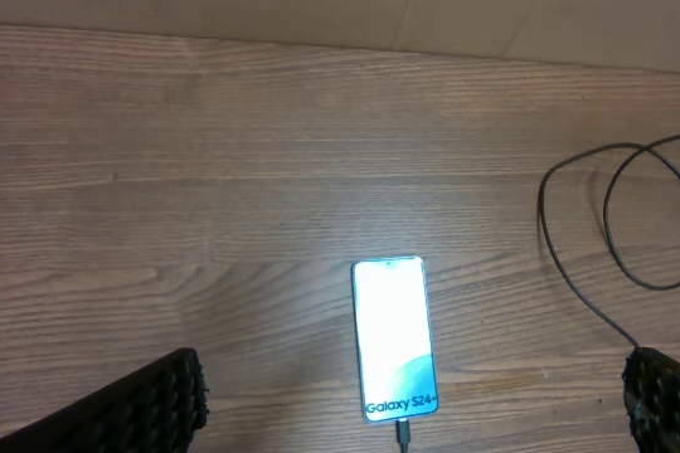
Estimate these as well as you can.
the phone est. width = 2.9 in
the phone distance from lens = 16.4 in
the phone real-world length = 6.2 in
